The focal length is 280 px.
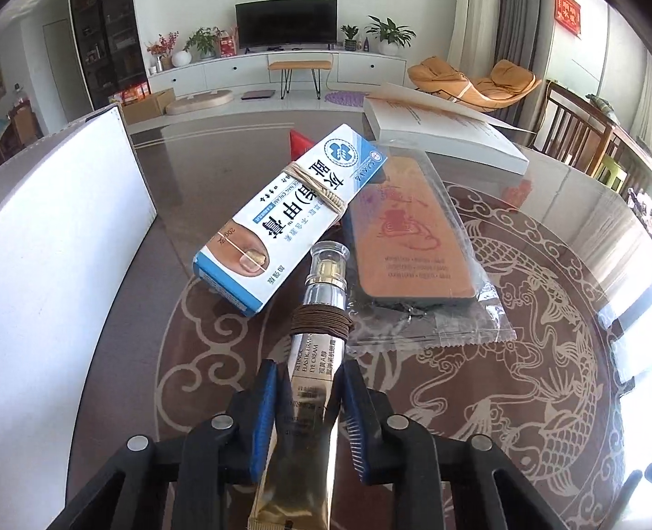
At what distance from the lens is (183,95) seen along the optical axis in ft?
7.052

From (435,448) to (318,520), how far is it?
0.173 ft

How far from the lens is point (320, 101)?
1.988 m

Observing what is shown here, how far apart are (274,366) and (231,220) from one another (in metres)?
0.072

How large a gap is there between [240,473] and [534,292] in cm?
20.7

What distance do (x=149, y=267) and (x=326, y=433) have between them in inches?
6.03

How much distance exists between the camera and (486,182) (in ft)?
0.845

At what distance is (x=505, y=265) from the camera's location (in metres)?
0.177

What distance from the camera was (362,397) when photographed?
8.6 cm

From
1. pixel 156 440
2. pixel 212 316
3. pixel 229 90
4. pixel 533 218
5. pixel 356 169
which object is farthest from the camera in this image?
pixel 229 90

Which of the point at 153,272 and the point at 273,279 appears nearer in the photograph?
the point at 273,279

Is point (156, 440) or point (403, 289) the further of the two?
point (403, 289)

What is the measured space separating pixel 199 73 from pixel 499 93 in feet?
8.085

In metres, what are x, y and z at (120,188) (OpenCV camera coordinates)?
(-0.138, -0.058, 0.151)

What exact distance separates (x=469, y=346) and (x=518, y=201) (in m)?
0.198

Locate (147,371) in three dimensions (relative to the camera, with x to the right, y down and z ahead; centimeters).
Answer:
(-9.3, 5.3, 11.8)

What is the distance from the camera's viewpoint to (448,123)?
0.979ft

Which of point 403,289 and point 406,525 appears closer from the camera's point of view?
point 406,525

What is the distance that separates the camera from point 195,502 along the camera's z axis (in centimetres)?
4.0

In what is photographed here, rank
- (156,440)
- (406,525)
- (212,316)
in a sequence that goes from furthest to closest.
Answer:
(212,316) > (156,440) > (406,525)

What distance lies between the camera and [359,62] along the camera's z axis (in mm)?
2032

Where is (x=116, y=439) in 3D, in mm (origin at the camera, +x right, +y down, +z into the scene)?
(-104, 84, 91)

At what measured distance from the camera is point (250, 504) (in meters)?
0.082
